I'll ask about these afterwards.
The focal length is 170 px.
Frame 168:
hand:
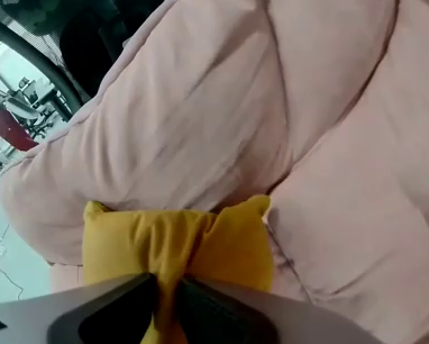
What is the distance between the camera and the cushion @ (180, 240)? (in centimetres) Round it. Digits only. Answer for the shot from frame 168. 10
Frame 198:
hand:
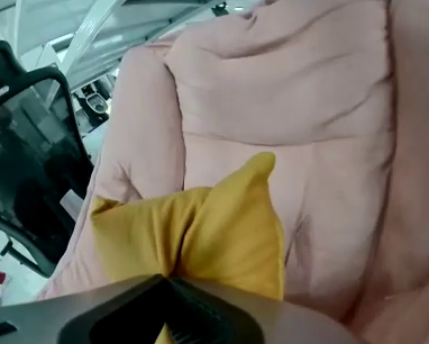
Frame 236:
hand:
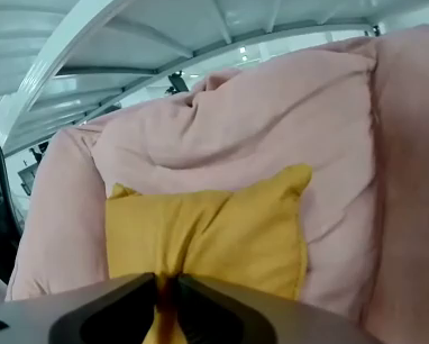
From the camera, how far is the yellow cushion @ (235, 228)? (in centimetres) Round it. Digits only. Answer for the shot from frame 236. 10
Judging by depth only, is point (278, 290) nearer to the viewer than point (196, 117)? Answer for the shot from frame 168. No.
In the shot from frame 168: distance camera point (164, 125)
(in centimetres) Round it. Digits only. 14
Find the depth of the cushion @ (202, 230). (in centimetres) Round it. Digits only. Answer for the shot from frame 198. 11
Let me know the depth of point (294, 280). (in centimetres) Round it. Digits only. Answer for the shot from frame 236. 10
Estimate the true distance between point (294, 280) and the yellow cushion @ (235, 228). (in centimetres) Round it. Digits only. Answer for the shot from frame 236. 6
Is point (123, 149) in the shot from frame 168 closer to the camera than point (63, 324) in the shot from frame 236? No.
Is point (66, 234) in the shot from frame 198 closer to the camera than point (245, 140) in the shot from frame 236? No.
